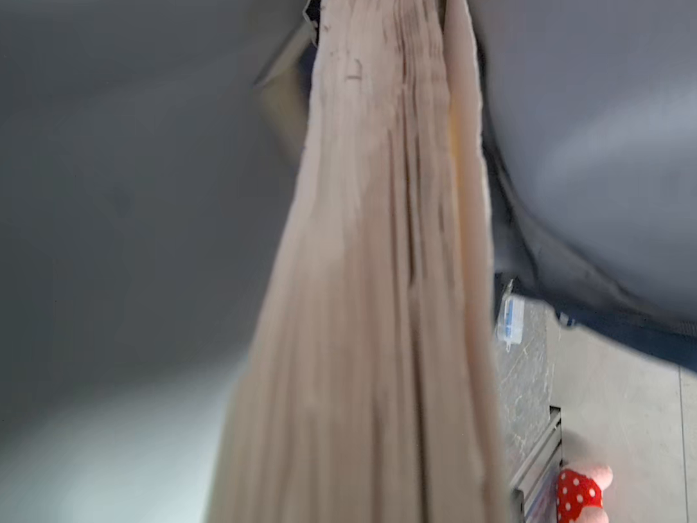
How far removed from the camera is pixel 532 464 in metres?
0.589

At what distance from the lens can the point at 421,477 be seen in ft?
0.209

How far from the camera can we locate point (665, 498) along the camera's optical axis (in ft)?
2.007

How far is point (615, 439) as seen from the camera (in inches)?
25.55

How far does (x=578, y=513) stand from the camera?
0.597m

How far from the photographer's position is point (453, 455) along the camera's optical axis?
0.189 ft

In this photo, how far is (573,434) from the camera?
0.689 metres

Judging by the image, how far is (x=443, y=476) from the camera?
0.057 metres

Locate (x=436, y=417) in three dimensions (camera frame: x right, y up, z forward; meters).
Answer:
(0.012, -0.019, 0.059)

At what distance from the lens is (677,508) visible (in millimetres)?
603
